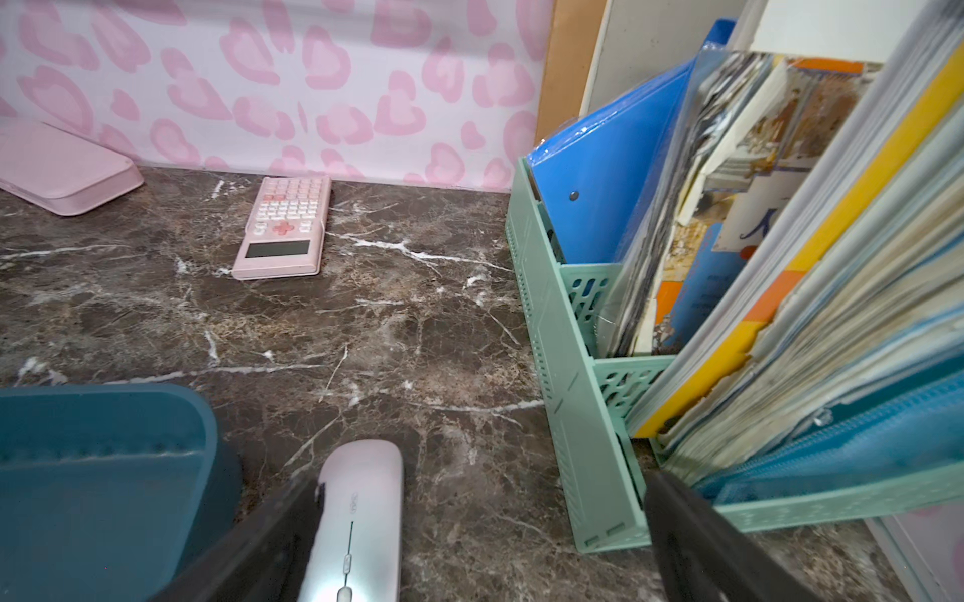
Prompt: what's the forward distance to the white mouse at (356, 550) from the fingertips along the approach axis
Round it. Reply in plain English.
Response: The forward offset of the white mouse at (356, 550) from the gripper's fingertips along the approach axis is 0.05 metres.

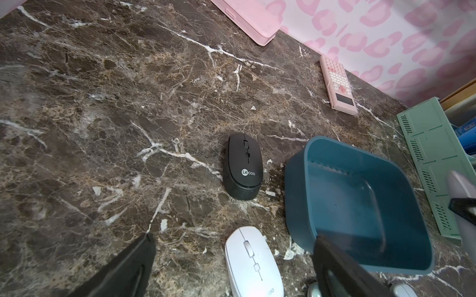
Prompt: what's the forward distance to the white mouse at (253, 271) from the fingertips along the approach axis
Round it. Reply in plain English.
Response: The forward offset of the white mouse at (253, 271) from the gripper's fingertips along the approach axis is 0.05 metres.

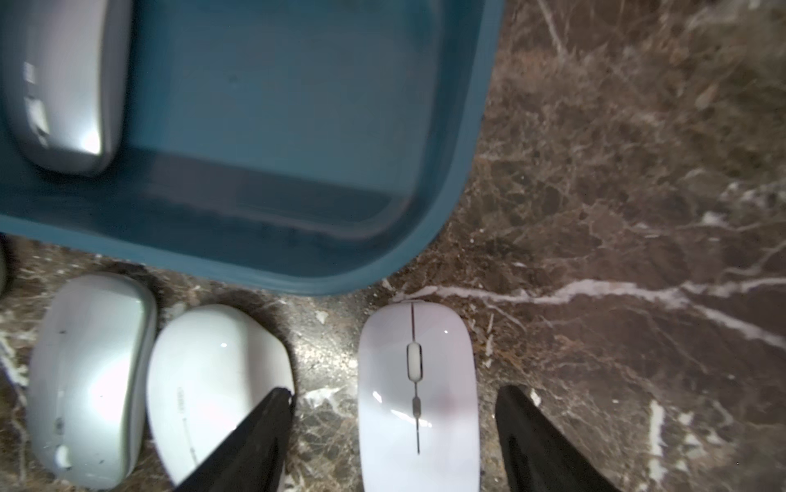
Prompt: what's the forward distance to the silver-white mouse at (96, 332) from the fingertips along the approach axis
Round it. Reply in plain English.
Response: The forward offset of the silver-white mouse at (96, 332) from the gripper's fingertips along the approach axis is 0.05 metres.

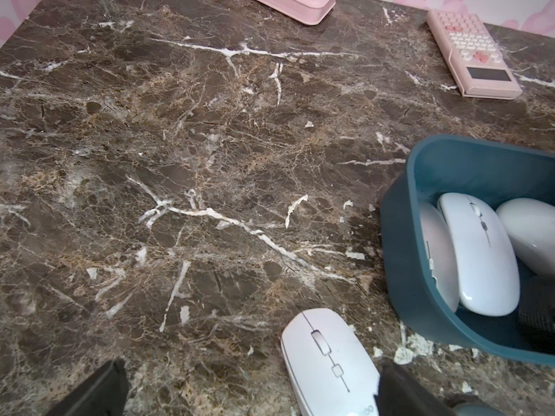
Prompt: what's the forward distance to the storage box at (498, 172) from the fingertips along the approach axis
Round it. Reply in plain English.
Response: The forward offset of the storage box at (498, 172) from the gripper's fingertips along the approach axis is 0.18 metres.

